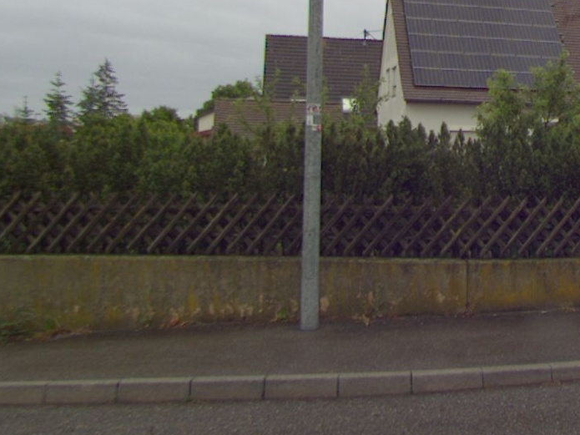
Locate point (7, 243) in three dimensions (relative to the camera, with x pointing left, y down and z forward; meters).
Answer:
(2.59, 0.21, 8.75)

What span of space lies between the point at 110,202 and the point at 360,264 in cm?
245

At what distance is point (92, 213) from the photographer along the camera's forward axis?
29.2 ft

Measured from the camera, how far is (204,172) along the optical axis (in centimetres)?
850

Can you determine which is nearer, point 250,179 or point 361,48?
point 250,179

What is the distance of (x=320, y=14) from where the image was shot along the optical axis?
737cm

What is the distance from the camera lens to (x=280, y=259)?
317 inches

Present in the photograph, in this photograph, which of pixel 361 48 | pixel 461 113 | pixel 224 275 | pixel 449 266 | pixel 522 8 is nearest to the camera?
pixel 449 266

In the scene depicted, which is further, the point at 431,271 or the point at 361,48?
the point at 361,48

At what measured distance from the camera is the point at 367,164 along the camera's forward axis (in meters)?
8.09

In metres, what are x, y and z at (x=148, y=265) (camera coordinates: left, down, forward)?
(1.27, 0.41, 8.32)

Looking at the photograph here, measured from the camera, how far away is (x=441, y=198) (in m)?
7.94

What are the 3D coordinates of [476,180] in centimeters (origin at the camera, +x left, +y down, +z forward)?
(-180, -33, 796)

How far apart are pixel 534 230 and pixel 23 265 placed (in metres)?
4.82

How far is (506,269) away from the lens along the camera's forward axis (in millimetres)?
7683

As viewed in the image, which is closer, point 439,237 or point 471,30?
point 439,237

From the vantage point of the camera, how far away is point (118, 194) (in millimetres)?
8809

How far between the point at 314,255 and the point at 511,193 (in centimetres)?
199

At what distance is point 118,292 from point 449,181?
329 cm

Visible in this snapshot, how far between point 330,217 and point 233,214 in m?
0.92

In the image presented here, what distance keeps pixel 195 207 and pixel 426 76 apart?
22801 millimetres

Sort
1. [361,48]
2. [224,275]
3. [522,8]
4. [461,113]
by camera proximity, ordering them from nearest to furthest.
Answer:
[224,275] < [461,113] < [522,8] < [361,48]

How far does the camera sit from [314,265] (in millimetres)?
7466
